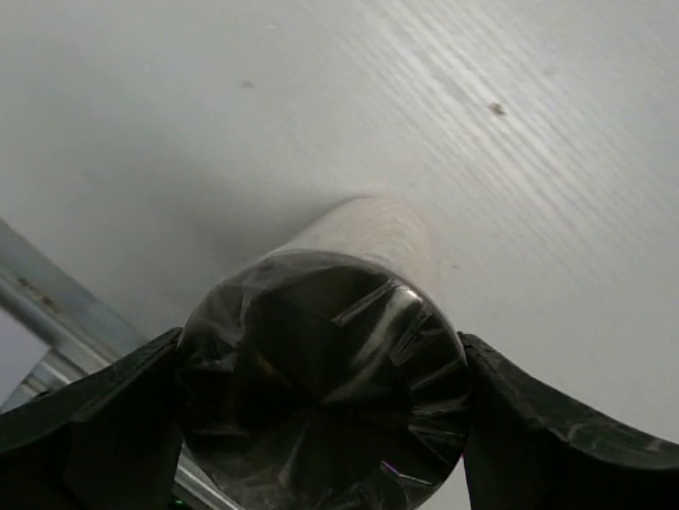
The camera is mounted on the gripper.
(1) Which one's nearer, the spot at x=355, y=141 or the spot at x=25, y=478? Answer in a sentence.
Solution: The spot at x=25, y=478 is closer to the camera.
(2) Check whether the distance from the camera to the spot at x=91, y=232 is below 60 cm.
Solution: yes
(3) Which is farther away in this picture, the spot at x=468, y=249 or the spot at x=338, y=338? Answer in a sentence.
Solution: That would be the spot at x=468, y=249.
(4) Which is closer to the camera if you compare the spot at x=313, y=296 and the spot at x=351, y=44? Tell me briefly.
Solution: Going with the spot at x=313, y=296.
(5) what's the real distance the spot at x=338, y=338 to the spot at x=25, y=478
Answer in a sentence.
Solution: I get 6 cm.
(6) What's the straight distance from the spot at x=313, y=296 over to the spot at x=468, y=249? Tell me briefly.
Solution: Approximately 18 cm.
